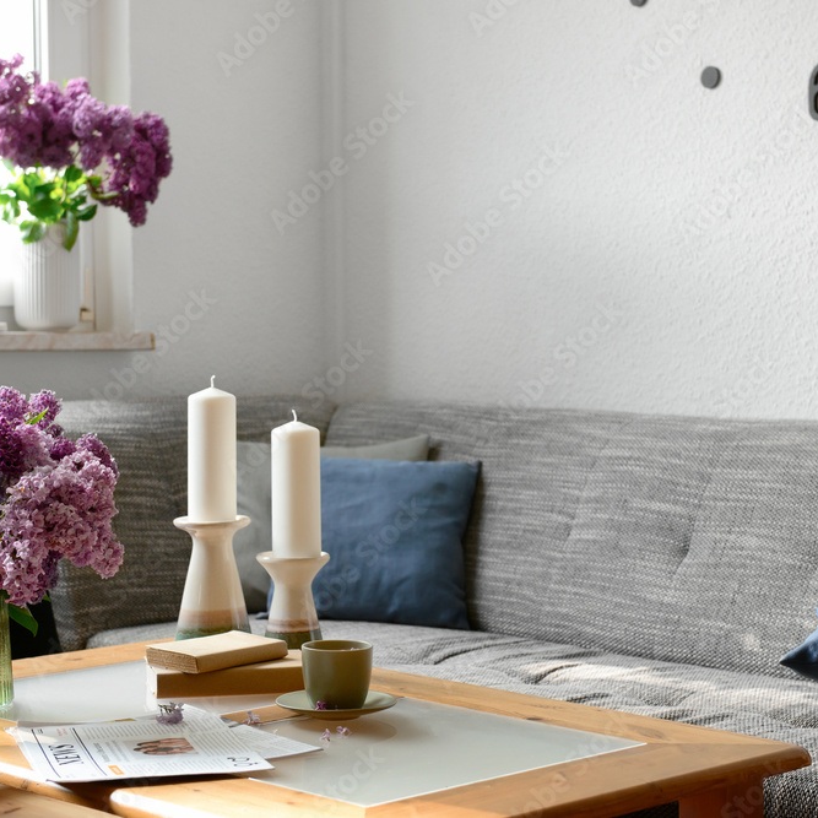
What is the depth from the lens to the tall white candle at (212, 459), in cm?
152.3
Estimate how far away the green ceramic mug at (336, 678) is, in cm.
134.6
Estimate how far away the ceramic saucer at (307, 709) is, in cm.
137.5
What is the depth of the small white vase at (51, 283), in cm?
285.7
